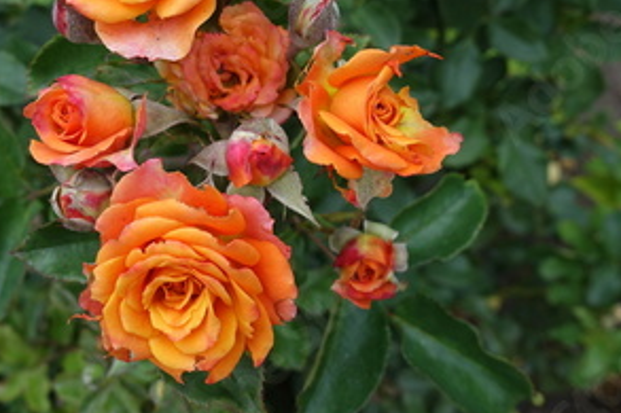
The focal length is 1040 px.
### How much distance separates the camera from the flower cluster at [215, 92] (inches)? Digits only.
14.3

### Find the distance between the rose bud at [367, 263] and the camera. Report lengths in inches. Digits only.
15.0

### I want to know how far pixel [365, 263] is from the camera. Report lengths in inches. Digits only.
15.1

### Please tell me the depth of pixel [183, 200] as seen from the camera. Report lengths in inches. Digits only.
13.1

